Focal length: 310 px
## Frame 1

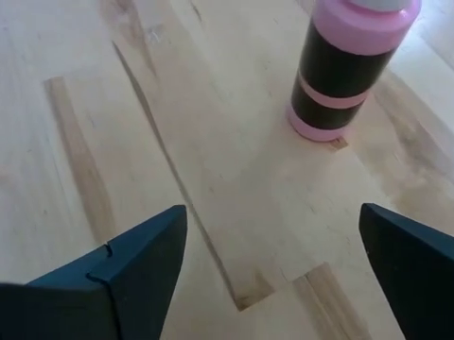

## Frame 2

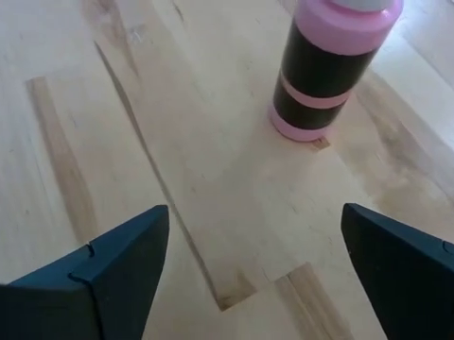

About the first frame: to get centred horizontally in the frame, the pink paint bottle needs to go left.
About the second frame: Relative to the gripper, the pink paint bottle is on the right.
